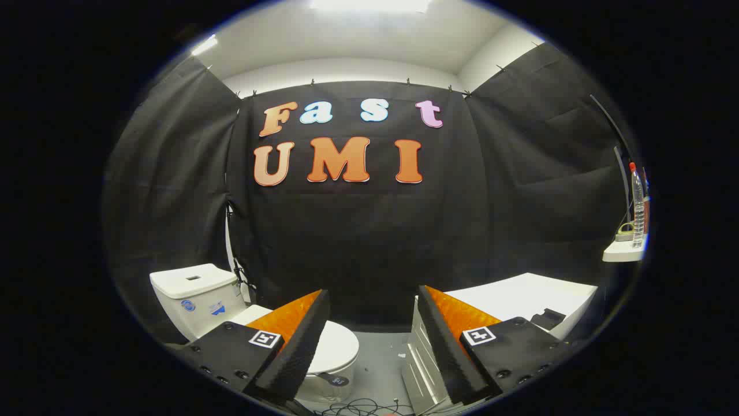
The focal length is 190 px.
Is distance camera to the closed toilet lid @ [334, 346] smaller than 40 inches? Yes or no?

Yes.

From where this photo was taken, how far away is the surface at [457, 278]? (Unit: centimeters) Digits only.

112.3

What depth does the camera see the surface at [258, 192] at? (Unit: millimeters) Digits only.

1170

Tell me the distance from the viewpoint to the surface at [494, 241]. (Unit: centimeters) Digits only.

105.1

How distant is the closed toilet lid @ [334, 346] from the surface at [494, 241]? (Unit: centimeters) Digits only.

112.4

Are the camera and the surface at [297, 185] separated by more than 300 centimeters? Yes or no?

No.

